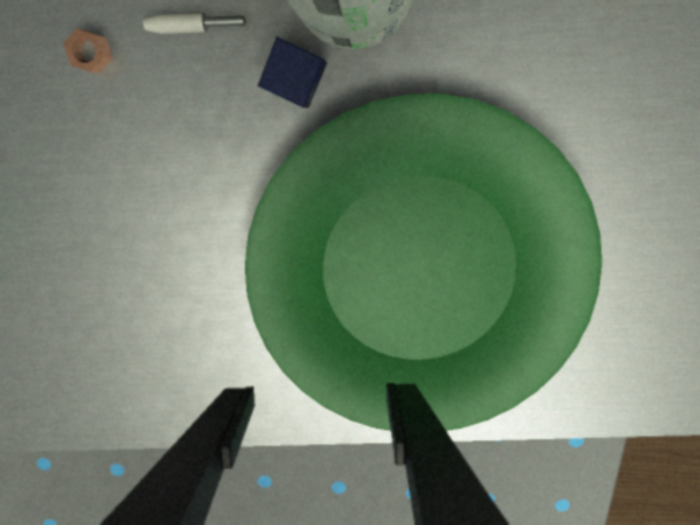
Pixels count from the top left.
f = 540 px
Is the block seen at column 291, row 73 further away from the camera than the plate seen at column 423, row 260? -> no
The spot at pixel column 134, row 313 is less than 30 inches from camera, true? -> yes
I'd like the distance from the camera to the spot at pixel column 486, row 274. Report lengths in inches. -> 10.4
